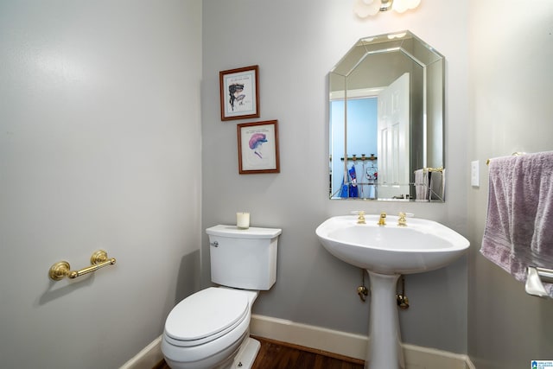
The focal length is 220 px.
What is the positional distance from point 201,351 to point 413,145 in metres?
1.44

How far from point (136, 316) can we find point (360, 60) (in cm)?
189

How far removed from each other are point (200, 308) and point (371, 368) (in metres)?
0.88

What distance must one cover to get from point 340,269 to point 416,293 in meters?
0.41

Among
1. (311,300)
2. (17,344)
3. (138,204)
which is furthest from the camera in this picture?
(311,300)

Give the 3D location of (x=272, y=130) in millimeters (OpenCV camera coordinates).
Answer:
(-26, -354, 1431)

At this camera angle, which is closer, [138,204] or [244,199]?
[138,204]

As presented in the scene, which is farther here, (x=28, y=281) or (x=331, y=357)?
(x=331, y=357)

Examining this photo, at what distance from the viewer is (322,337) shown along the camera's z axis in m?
1.34

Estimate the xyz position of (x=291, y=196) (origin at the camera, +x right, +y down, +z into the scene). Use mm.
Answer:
(98, 79, 1407)

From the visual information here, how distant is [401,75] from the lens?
125 cm

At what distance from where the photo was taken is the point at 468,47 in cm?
112

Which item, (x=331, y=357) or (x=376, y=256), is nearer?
(x=376, y=256)

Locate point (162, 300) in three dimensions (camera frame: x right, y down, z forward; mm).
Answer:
(-680, 688, 1286)

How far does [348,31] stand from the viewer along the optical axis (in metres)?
1.29

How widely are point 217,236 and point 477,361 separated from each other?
4.79ft

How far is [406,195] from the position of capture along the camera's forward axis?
1.23 meters

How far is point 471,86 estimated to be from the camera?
3.60 feet

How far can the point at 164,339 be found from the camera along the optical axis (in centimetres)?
89

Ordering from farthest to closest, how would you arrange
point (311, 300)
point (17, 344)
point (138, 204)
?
point (311, 300) → point (138, 204) → point (17, 344)

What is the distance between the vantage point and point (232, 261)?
131 cm

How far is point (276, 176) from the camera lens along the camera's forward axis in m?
1.44

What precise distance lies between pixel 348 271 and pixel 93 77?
162cm
